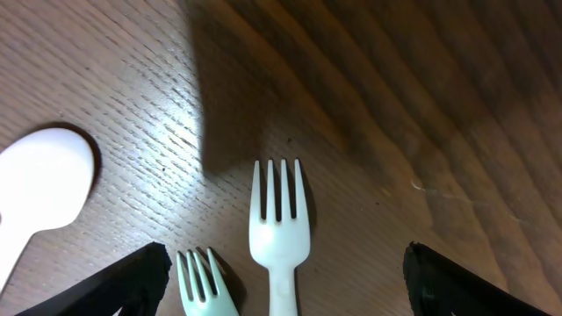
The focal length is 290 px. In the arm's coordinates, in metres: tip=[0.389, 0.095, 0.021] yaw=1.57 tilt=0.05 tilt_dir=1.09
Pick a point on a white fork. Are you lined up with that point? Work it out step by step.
White fork: at (279, 238)
Going straight down, the gripper lands at: (278, 210)
Gap right in the picture ≈ 0.000 m
Gap up in the picture ≈ -0.013 m
Picture right, in the arm's axes = (cos(yaw), sin(yaw)) = (cos(1.57), sin(1.57)) = (0.001, 1.000)
Picture up, in the arm's axes = (-sin(yaw), cos(yaw)) = (-1.000, 0.001)
Move = gap right × picture right + gap up × picture up = 0.000 × (0.001, 1.000) + (-0.013) × (-1.000, 0.001) = (0.013, 0.000) m
Goal = tip + move = (0.389, 0.095) + (0.013, 0.000) = (0.402, 0.095) m
Distance to move = √(0.013² + 0.000²) = 0.013 m
Lined up (within 0.02 m)? 0.013 < 0.02, so yes
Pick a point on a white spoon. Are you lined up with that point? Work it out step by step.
White spoon: at (47, 161)
Going straight down, the gripper lands at: (278, 210)
Gap right in the picture ≈ -0.088 m
Gap up in the picture ≈ 0.022 m
Picture right, in the arm's axes = (cos(yaw), sin(yaw)) = (cos(1.57), sin(1.57)) = (0.001, 1.000)
Picture up, in the arm's axes = (-sin(yaw), cos(yaw)) = (-1.000, 0.001)
Move = gap right × picture right + gap up × picture up = -0.088 × (0.001, 1.000) + 0.022 × (-1.000, 0.001) = (-0.022, -0.088) m
Goal = tip + move = (0.389, 0.095) + (-0.022, -0.088) = (0.367, 0.007) m
Distance to move = √((-0.022)² + (-0.088)²) = 0.091 m
Lined up (within 0.02 m)? 0.091 ≥ 0.02, so no
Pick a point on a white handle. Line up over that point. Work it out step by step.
White handle: at (282, 276)
Going straight down, the gripper lands at: (278, 210)
Gap right in the picture ≈ 0.002 m
Gap up in the picture ≈ -0.040 m
Picture right, in the arm's axes = (cos(yaw), sin(yaw)) = (cos(1.57), sin(1.57)) = (0.001, 1.000)
Picture up, in the arm's axes = (-sin(yaw), cos(yaw)) = (-1.000, 0.001)
Move = gap right × picture right + gap up × picture up = 0.002 × (0.001, 1.000) + (-0.040) × (-1.000, 0.001) = (0.040, 0.002) m
Goal = tip + move = (0.389, 0.095) + (0.040, 0.002) = (0.429, 0.097) m
Distance to move = √(0.040² + 0.002²) = 0.040 m
Lined up already (within 0.02 m)? 0.040 ≥ 0.02, so no
